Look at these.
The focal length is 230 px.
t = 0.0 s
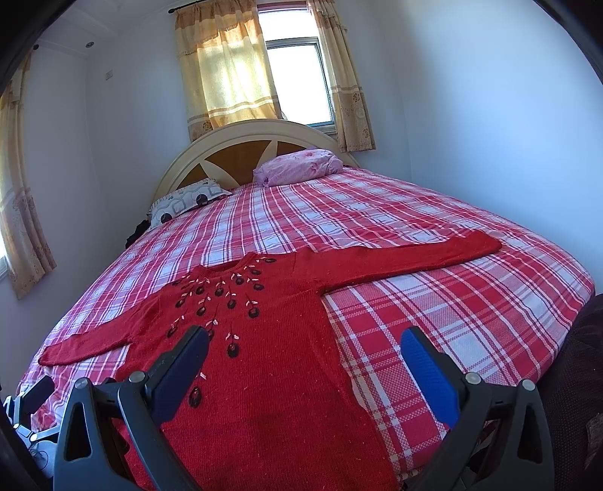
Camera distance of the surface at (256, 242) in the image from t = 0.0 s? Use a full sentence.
The depth at the surface at (256, 242) in the image from t = 0.0 s is 65.4 centimeters.
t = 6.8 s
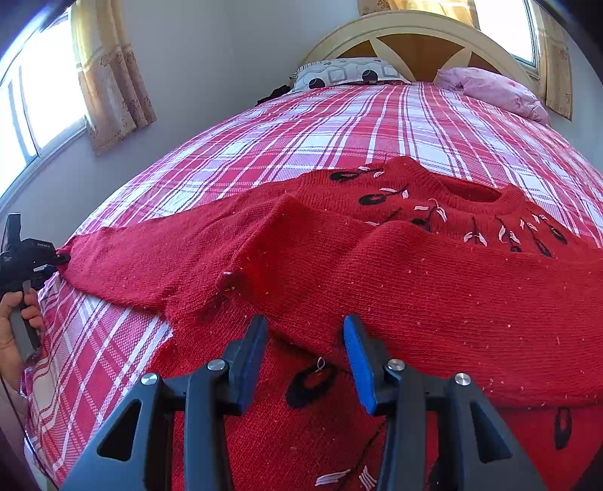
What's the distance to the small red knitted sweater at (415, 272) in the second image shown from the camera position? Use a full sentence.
In camera coordinates, the small red knitted sweater at (415, 272) in the second image shown has a depth of 12.8 centimeters.
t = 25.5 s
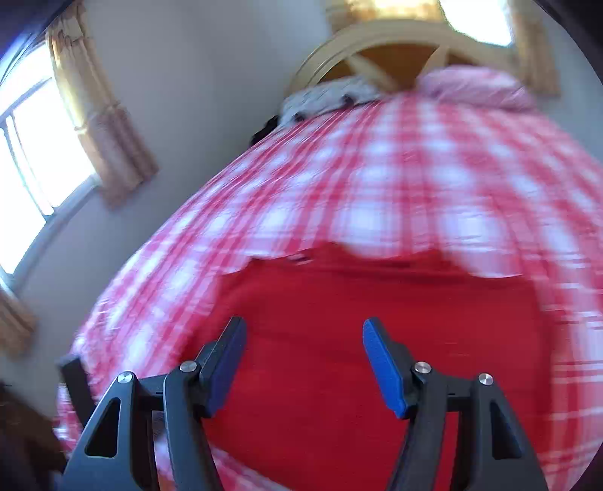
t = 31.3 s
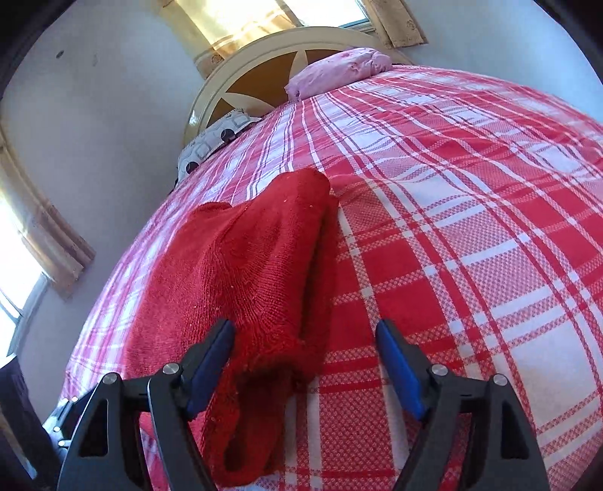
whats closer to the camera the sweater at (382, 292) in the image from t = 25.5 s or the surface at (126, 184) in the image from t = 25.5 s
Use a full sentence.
Comparing the sweater at (382, 292) in the image from t = 25.5 s and the surface at (126, 184) in the image from t = 25.5 s, the smaller distance from the camera belongs to the sweater at (382, 292) in the image from t = 25.5 s.
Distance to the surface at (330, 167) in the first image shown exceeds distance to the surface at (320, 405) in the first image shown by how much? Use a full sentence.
The distance from the camera to the surface at (330, 167) in the first image shown exceeds that to the surface at (320, 405) in the first image shown by 126.3 centimeters.
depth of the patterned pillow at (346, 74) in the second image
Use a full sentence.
Relative to the camera, the patterned pillow at (346, 74) in the second image sits at a depth of 84.8 centimeters.
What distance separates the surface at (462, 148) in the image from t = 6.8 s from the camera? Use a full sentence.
Seen from the camera, the surface at (462, 148) in the image from t = 6.8 s lies at a depth of 26.2 centimeters.
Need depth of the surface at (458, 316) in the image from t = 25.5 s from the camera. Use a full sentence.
The distance from the camera to the surface at (458, 316) in the image from t = 25.5 s is 18.9 centimeters.
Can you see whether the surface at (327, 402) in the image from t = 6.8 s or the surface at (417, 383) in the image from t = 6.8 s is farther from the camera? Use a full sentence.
Of the surface at (327, 402) in the image from t = 6.8 s and the surface at (417, 383) in the image from t = 6.8 s, the one with the larger depth is the surface at (327, 402) in the image from t = 6.8 s.
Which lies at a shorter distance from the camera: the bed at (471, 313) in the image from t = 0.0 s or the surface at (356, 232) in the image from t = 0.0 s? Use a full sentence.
In the comparison between the bed at (471, 313) in the image from t = 0.0 s and the surface at (356, 232) in the image from t = 0.0 s, the closer to the camera is the bed at (471, 313) in the image from t = 0.0 s.
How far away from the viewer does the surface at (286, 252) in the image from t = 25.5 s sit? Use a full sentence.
The surface at (286, 252) in the image from t = 25.5 s appears at a camera distance of 34.7 centimeters.
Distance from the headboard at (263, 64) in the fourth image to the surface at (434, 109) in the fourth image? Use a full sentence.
distance from the surface at (434, 109) in the fourth image to the headboard at (263, 64) in the fourth image is roughly 142.2 centimeters
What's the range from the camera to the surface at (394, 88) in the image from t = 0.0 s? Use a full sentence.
The surface at (394, 88) in the image from t = 0.0 s lies at roughly 166.5 centimeters from the camera.
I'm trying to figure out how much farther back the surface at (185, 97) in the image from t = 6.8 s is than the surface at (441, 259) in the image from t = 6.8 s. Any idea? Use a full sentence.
The difference in camera distance, the surface at (185, 97) in the image from t = 6.8 s minus the surface at (441, 259) in the image from t = 6.8 s, is 97.1 centimeters.
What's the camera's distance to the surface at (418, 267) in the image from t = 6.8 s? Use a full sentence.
In camera coordinates, the surface at (418, 267) in the image from t = 6.8 s has a depth of 13.0 centimeters.
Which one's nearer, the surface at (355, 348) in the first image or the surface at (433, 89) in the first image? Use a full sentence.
Out of the surface at (355, 348) in the first image and the surface at (433, 89) in the first image, closest to the camera is the surface at (355, 348) in the first image.
